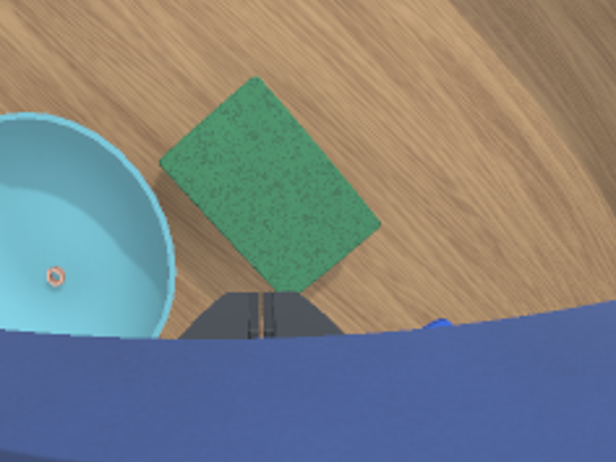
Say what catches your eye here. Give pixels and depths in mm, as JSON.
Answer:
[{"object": "bowl", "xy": [45, 220], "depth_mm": 231}, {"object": "sponge", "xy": [270, 189], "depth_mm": 217}]

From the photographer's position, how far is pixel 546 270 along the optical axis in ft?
0.94

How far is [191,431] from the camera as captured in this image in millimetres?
36

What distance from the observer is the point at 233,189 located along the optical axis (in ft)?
0.71

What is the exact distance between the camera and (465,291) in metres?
0.28

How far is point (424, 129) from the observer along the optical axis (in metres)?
0.25

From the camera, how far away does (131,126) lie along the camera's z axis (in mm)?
228

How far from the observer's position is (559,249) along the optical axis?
283 mm
